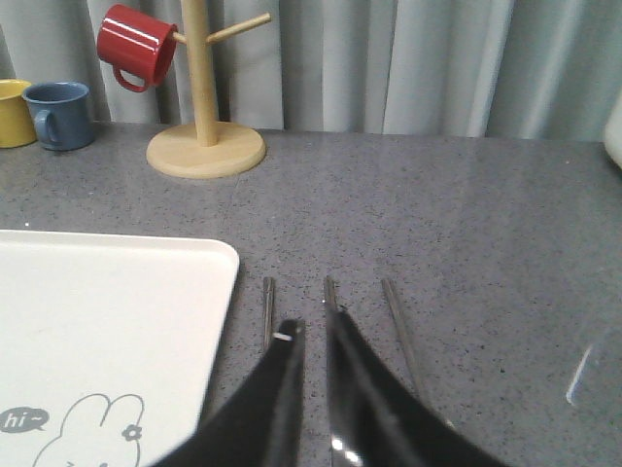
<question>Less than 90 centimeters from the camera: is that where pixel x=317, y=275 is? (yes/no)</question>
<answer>Yes</answer>
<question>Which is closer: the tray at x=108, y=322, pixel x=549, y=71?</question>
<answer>The tray at x=108, y=322</answer>
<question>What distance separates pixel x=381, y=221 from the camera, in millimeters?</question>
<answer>~499 millimeters</answer>
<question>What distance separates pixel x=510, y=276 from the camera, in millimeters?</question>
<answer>~432 millimeters</answer>
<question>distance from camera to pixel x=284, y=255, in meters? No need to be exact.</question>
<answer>~0.45 meters</answer>
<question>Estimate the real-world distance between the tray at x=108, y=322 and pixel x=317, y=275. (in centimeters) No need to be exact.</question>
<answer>~17 centimeters</answer>
